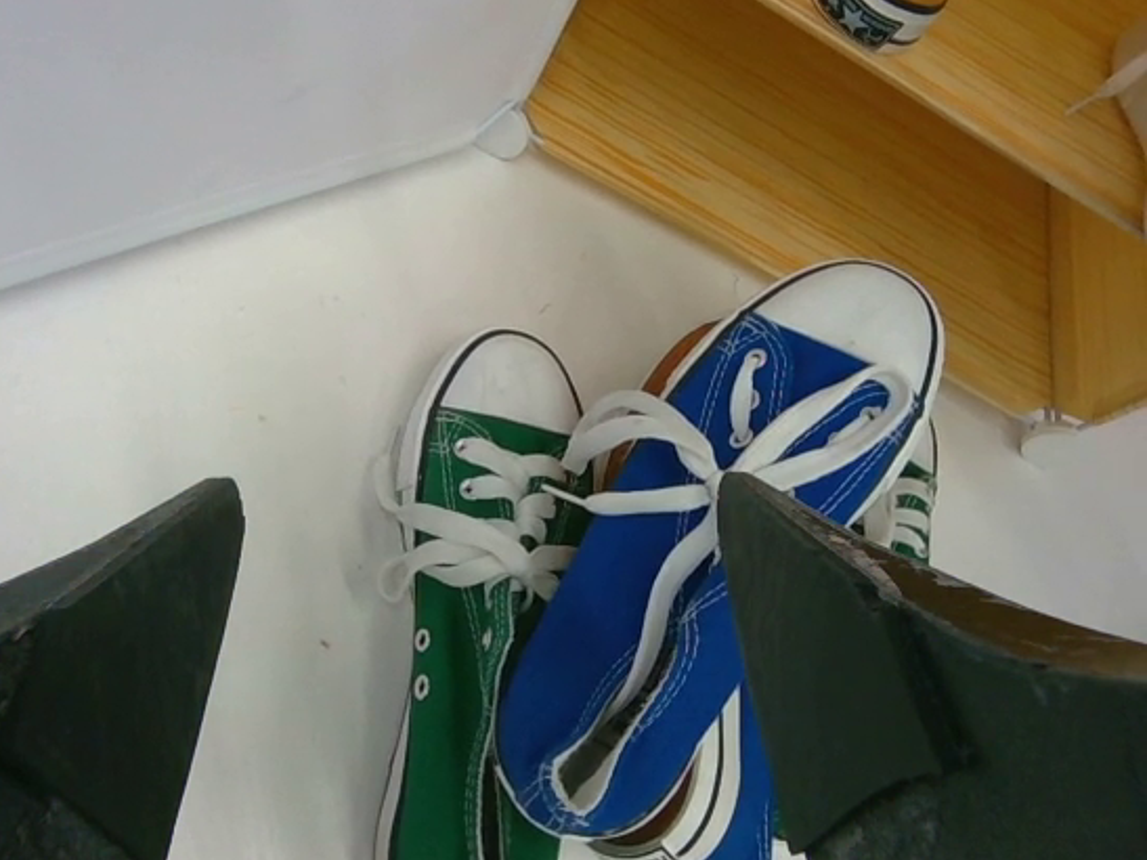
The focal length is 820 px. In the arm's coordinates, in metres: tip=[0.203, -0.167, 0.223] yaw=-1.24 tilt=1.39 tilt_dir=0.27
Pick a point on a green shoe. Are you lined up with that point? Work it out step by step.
Green shoe: at (487, 538)
Where the gripper would land, going straight down: (304, 678)
Offset right in the picture ≈ 0.051 m
Offset up in the picture ≈ 0.041 m
Picture right, in the arm's axes = (cos(yaw), sin(yaw)) = (cos(-1.24), sin(-1.24)) = (0.325, -0.946)
Picture up, in the arm's axes = (-sin(yaw), cos(yaw)) = (0.946, 0.325)
Move = offset right × picture right + offset up × picture up = 0.051 × (0.325, -0.946) + 0.041 × (0.946, 0.325) = (0.055, -0.035) m
New position = tip + move = (0.203, -0.167) + (0.055, -0.035) = (0.258, -0.202) m
Distance to move = √(0.055² + (-0.035)²) = 0.065 m
Lined up (within 0.02 m)? 0.065 ≥ 0.02, so no
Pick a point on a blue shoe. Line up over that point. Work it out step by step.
Blue shoe: at (808, 391)
Where the gripper would land, going straight down: (304, 678)
Offset right in the picture ≈ 0.155 m
Offset up in the picture ≈ 0.087 m
Picture right, in the arm's axes = (cos(yaw), sin(yaw)) = (cos(-1.24), sin(-1.24)) = (0.325, -0.946)
Picture up, in the arm's axes = (-sin(yaw), cos(yaw)) = (0.946, 0.325)
Move = offset right × picture right + offset up × picture up = 0.155 × (0.325, -0.946) + 0.087 × (0.946, 0.325) = (0.133, -0.118) m
New position = tip + move = (0.203, -0.167) + (0.133, -0.118) = (0.336, -0.285) m
Distance to move = √(0.133² + (-0.118)²) = 0.178 m
Lined up already (within 0.02 m)? 0.178 ≥ 0.02, so no
